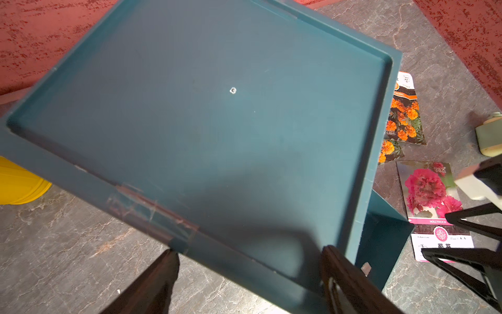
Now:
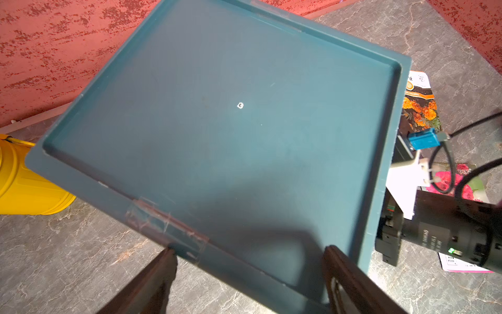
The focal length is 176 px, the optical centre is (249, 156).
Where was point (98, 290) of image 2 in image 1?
[75, 283]
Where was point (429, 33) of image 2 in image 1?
[415, 36]
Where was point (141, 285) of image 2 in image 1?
on the gripper
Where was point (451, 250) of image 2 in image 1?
moved
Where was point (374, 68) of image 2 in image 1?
[365, 63]
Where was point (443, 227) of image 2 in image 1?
moved
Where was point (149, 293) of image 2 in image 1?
on the gripper
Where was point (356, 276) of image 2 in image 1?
on the gripper
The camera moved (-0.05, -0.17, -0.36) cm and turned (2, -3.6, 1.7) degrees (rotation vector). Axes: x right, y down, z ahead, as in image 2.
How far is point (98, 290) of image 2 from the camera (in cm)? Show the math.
Match in image 1: (75, 283)
Lens distortion: small, but non-square pixels can throw off triangulation
Depth ~ 27.3 cm
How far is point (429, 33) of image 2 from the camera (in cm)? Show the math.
Match in image 1: (415, 36)
Lens distortion: small, but non-square pixels can throw off triangulation
Depth ~ 44.4 cm
